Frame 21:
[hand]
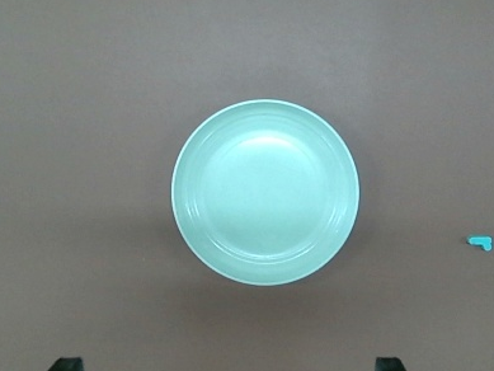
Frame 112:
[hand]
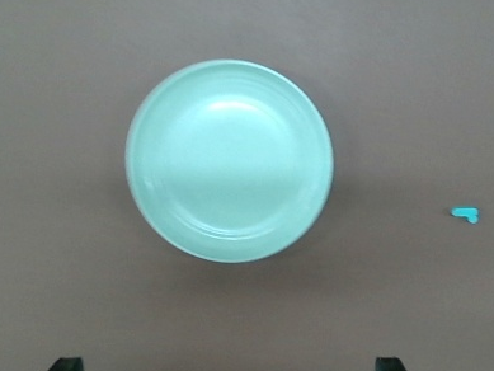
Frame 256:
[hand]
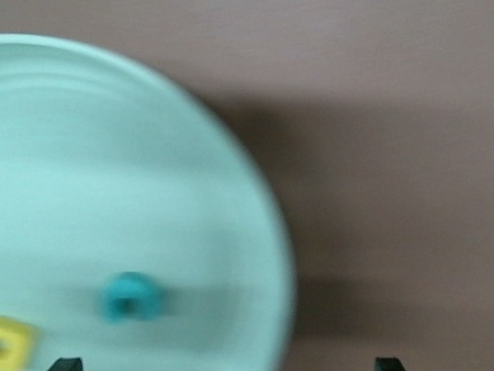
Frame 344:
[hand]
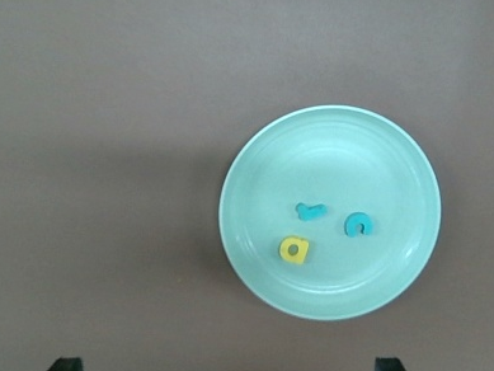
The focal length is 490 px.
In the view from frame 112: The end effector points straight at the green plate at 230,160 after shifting 22 mm left and 54 mm up.
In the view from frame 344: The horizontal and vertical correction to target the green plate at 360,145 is 98 mm right and 70 mm up.
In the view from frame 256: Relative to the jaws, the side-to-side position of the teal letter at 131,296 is 47 mm left.
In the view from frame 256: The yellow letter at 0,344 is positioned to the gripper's left.
